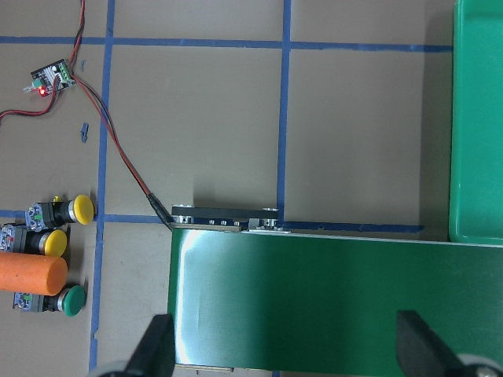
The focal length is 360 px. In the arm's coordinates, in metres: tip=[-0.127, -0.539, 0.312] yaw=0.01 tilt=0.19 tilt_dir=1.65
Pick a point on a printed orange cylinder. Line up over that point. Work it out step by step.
Printed orange cylinder: at (25, 272)
Where the gripper would land: (270, 258)
Error right in the image: about -0.285 m
Error up in the image: about -0.014 m
Image right, in the arm's axes = (cos(yaw), sin(yaw)) = (cos(0.01), sin(0.01)) = (1.000, 0.010)
Image up, in the arm's axes = (-sin(yaw), cos(yaw)) = (-0.010, 1.000)
Move = error right * image right + error up * image up = -0.285 * (1.000, 0.010) + (-0.014) * (-0.010, 1.000) = (-0.285, -0.017) m
Goal = tip + move = (-0.127, -0.539) + (-0.285, -0.017) = (-0.412, -0.556) m
Distance to move = sqrt((-0.285)^2 + (-0.017)^2) = 0.286 m
Lined up already (within 0.02 m)? 0.286 >= 0.02, so no
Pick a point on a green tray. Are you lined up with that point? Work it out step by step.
Green tray: at (475, 216)
Where the gripper would land: (270, 258)
Error right in the image: about 0.268 m
Error up in the image: about 0.041 m
Image right, in the arm's axes = (cos(yaw), sin(yaw)) = (cos(0.01), sin(0.01)) = (1.000, 0.010)
Image up, in the arm's axes = (-sin(yaw), cos(yaw)) = (-0.010, 1.000)
Move = error right * image right + error up * image up = 0.268 * (1.000, 0.010) + 0.041 * (-0.010, 1.000) = (0.268, 0.044) m
Goal = tip + move = (-0.127, -0.539) + (0.268, 0.044) = (0.141, -0.495) m
Distance to move = sqrt(0.268^2 + 0.044^2) = 0.272 m
Lined up (within 0.02 m)? 0.272 >= 0.02, so no
